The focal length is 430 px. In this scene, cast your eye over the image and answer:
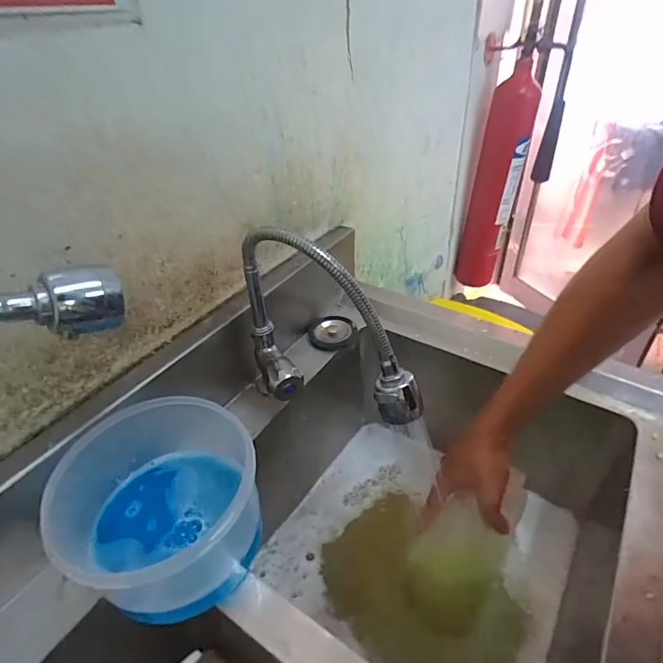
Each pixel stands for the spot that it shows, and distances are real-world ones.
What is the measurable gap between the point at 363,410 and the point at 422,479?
17.2 cm

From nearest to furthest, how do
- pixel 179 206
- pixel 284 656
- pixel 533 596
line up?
pixel 284 656, pixel 179 206, pixel 533 596

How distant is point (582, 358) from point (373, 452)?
0.464m

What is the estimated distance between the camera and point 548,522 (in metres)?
0.674

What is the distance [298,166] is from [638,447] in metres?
0.557

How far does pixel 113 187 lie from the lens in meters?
0.395

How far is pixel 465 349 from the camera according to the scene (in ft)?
2.141

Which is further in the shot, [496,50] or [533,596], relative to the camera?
[496,50]

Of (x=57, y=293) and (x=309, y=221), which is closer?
(x=57, y=293)

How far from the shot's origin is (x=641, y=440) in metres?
0.512

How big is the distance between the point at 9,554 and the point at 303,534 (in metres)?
0.400

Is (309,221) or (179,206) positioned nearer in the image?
(179,206)

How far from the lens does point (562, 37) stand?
5.128 ft

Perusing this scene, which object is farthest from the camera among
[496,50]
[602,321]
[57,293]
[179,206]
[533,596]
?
[496,50]

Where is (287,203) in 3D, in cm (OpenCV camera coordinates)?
(-6.3, -18.4, 61.1)

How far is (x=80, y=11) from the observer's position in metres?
0.331

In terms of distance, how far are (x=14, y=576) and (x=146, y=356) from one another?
0.785ft

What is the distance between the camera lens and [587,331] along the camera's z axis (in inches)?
16.30

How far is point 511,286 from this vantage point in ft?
7.320

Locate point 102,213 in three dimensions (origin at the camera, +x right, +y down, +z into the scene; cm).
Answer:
(-21.4, -11.0, 40.0)

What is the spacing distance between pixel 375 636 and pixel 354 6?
0.885m

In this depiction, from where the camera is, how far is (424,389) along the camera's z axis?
2.591 feet

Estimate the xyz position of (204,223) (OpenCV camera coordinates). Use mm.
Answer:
(-149, -127, 503)
